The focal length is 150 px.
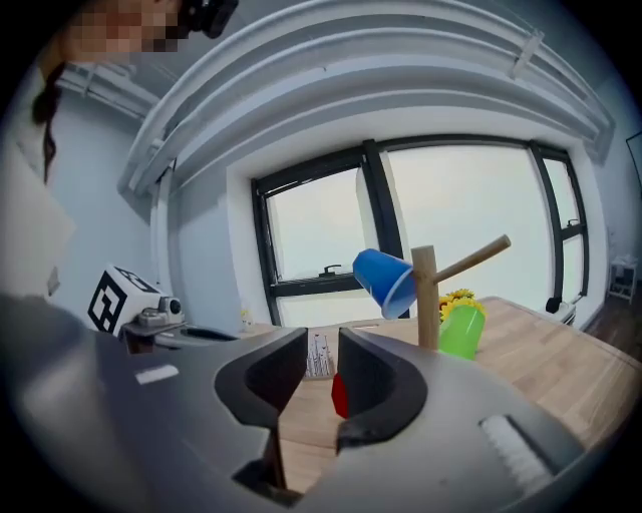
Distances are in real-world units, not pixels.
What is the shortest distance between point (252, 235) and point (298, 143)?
701 mm

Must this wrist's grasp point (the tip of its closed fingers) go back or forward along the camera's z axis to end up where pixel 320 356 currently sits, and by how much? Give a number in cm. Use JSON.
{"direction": "forward", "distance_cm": 27.4}

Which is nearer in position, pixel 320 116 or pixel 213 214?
pixel 320 116

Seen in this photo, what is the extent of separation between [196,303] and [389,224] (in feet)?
5.053

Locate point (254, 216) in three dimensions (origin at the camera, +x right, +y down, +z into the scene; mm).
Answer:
(-532, -280, 1083)

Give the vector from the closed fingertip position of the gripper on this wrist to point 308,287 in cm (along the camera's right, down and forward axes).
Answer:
(-9.9, 18.2, 92.9)

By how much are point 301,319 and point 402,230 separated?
961mm

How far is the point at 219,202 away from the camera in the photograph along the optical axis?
2.840 ft

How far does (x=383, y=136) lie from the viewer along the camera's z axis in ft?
2.702

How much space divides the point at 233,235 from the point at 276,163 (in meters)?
0.591

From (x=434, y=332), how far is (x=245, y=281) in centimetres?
99.9

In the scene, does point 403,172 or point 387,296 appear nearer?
point 387,296

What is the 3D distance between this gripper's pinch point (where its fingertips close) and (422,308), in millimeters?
103

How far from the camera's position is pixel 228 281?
853mm

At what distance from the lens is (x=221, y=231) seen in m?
0.862

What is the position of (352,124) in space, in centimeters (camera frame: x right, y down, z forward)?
(16.4, -73.5, 70.0)

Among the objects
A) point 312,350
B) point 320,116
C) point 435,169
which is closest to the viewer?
point 312,350

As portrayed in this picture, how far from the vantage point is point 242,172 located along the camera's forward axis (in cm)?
96.2

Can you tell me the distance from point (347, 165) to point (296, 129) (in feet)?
1.299

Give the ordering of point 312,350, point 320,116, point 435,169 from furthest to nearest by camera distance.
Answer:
point 435,169 → point 320,116 → point 312,350

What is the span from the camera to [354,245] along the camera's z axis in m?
1.011

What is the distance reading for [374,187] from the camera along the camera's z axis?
34.69 inches

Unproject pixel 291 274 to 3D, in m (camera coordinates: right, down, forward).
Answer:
(-0.249, 0.160, 1.144)

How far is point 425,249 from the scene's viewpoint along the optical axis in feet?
0.386

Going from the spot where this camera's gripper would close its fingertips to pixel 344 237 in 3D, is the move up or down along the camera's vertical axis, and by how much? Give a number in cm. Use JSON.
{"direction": "up", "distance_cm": 15.9}

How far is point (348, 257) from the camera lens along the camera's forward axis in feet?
3.359

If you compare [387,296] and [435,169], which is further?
[435,169]
